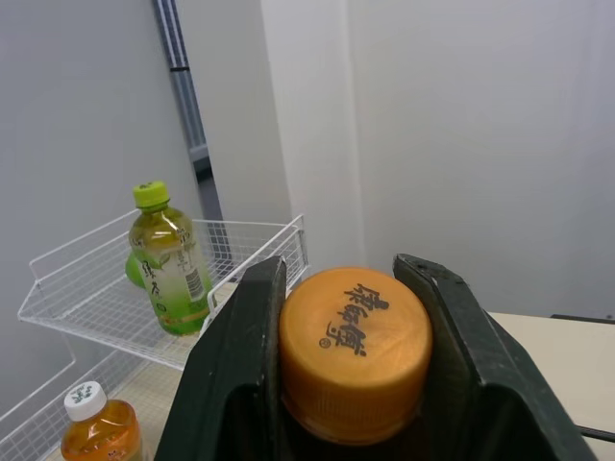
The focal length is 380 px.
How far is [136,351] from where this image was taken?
1.094 feet

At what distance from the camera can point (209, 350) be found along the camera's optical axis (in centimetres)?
6.3

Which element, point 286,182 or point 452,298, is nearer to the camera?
point 452,298

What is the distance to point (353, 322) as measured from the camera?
72 mm

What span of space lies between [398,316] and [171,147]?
0.830m

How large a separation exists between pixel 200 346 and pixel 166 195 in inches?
12.10

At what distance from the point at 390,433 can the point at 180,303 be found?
1.065 ft

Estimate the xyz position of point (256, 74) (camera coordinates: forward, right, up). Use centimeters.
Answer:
(75.5, -10.5, 31.5)

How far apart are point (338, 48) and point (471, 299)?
107.3cm

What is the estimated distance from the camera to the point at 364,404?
65 millimetres

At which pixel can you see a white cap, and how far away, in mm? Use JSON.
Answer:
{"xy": [85, 401], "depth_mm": 309}

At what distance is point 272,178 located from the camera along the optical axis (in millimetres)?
839

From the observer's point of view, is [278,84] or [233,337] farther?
[278,84]

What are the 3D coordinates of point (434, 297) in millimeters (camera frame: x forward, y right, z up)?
(74, 25, -13)

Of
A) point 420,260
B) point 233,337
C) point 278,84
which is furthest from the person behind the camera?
point 278,84

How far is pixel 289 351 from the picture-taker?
6.9cm

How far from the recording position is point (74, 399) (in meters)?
0.311

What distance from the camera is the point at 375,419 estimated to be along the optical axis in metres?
0.067
